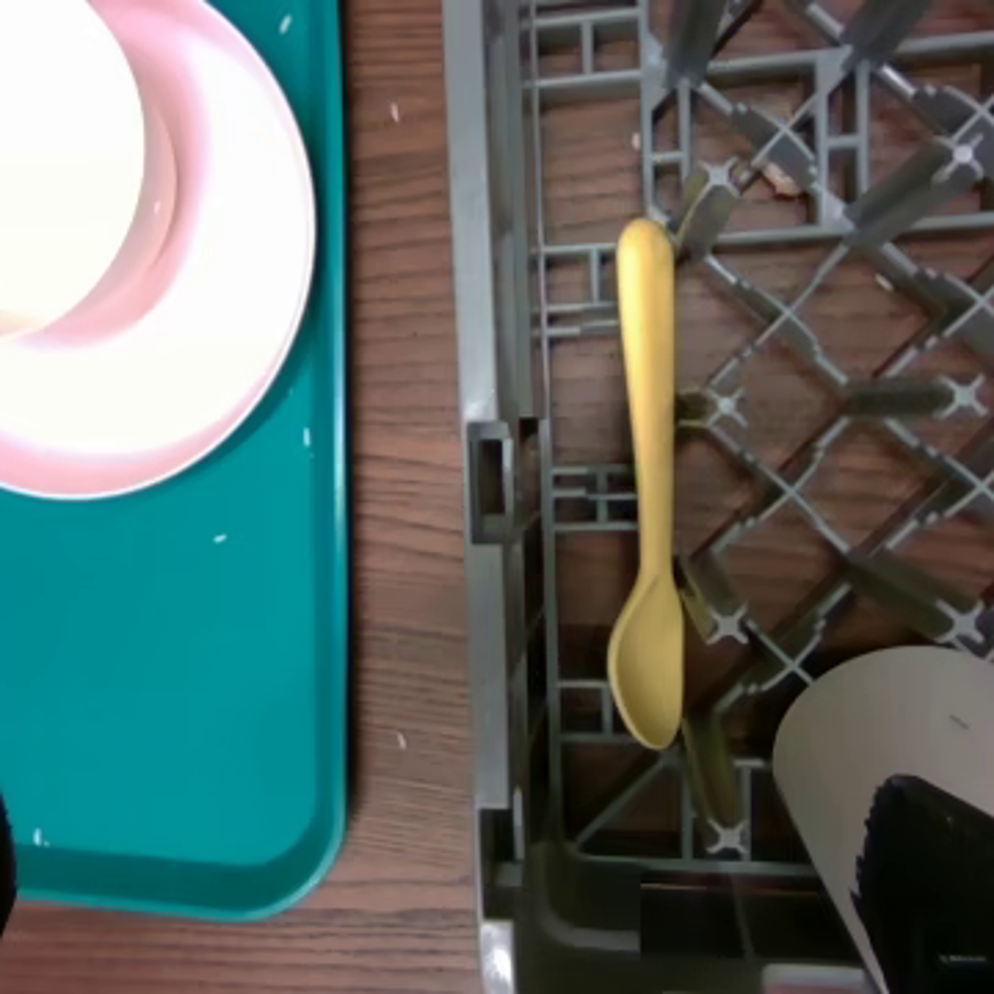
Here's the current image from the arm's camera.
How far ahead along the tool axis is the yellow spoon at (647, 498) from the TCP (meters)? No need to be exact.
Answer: 0.17
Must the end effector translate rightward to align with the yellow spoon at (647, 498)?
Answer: Yes.
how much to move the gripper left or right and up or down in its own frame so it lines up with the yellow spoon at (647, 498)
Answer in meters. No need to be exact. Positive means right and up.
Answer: 0.06, -0.04
